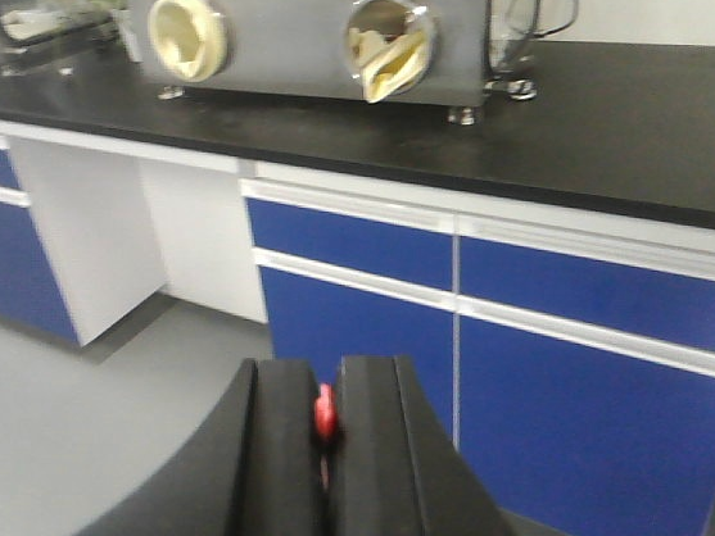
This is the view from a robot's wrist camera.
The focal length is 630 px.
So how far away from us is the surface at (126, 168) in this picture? 165 cm
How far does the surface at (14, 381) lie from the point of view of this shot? 168 cm
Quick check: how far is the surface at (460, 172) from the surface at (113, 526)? 82 cm
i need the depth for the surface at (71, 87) 136 cm
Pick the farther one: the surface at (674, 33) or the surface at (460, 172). The surface at (674, 33)
